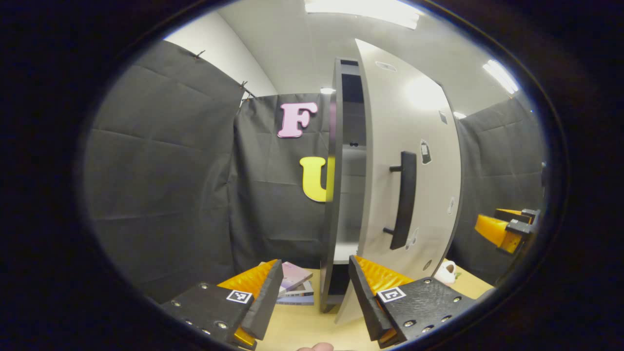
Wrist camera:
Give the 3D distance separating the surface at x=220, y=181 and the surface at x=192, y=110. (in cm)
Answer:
57.8
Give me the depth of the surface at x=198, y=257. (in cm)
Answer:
66.8
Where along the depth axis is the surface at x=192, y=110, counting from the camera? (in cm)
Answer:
66.6
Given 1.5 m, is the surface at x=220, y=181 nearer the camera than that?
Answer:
Yes.
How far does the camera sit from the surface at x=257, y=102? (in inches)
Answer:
45.9
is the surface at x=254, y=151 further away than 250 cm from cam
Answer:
No.
